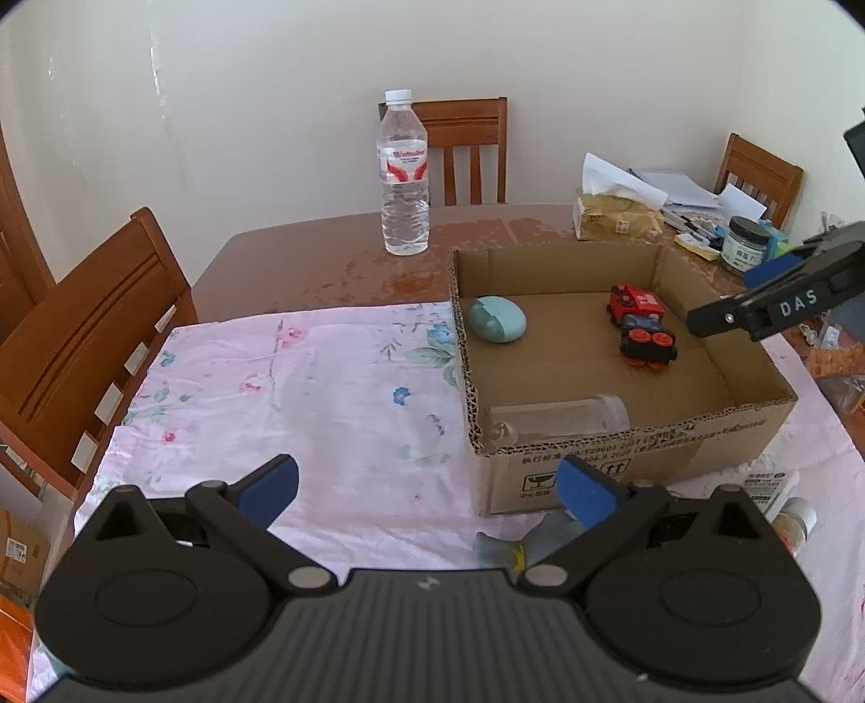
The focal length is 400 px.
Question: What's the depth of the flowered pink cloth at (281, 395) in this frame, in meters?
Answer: 0.342 m

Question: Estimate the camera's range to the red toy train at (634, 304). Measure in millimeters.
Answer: 352 mm

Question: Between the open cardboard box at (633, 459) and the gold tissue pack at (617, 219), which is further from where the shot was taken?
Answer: the gold tissue pack

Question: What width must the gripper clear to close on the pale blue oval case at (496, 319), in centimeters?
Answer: 5.6 cm

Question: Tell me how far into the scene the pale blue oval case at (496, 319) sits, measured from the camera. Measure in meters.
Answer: 0.350 m

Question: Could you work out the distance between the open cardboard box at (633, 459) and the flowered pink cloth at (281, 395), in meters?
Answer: 0.285 m

